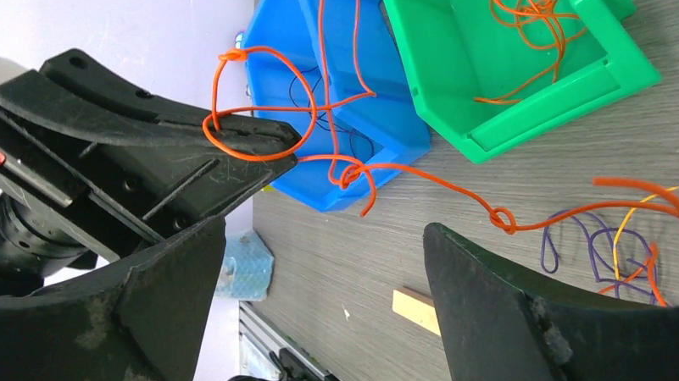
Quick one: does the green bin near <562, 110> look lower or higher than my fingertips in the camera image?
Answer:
higher
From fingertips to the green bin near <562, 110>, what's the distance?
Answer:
180 mm
